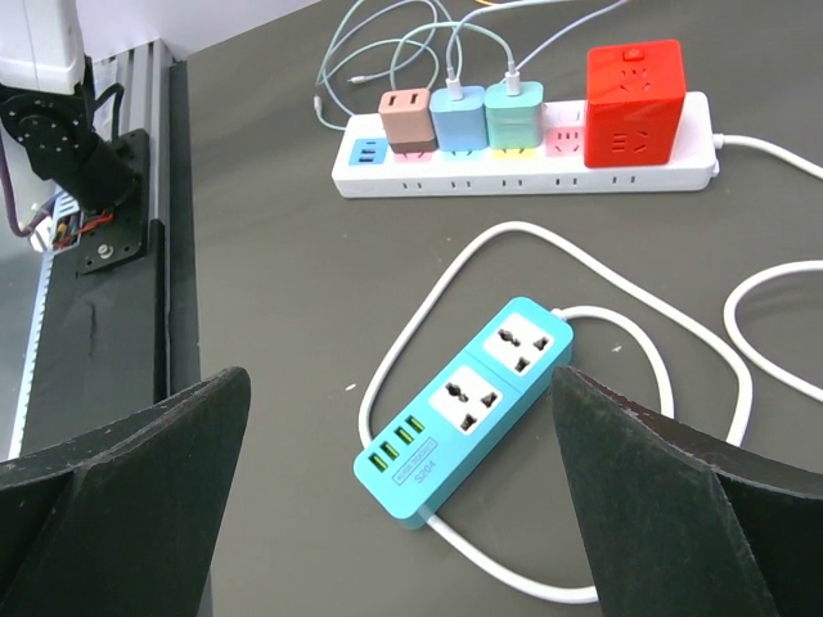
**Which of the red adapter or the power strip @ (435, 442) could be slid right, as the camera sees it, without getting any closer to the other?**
the red adapter

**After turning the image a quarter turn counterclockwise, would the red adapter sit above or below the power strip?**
above

